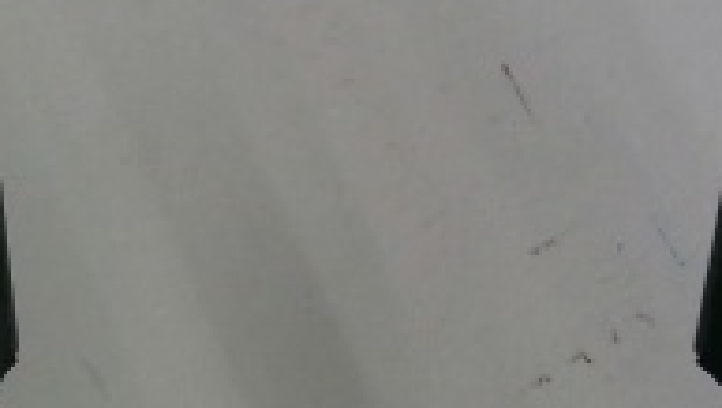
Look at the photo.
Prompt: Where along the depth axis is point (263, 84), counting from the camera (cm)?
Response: 20.1 centimeters

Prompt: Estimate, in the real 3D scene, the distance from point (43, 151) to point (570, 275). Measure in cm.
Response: 13.2 centimeters

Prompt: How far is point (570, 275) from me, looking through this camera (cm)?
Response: 20.2 centimeters

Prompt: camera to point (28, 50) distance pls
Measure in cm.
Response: 19.7 centimeters

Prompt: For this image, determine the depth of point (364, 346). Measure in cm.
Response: 19.5 centimeters

